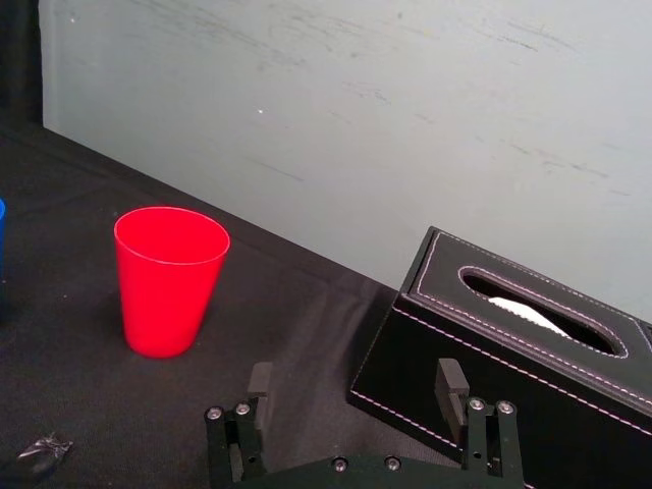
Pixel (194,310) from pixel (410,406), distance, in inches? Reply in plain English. The Euclidean distance from pixel (194,310) to pixel (410,406) measures 5.8 in.
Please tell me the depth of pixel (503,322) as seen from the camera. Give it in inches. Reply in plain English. Seen from the camera, pixel (503,322) lies at a depth of 9.3 in.
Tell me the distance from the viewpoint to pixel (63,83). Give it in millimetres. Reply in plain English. Relative to the camera, pixel (63,83) sits at a depth of 787 mm.
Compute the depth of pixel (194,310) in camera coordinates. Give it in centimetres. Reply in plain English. Seen from the camera, pixel (194,310) lies at a depth of 23.9 cm.
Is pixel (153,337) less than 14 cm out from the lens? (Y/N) N
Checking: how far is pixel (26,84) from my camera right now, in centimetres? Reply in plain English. Pixel (26,84) sits 75.0 cm from the camera.
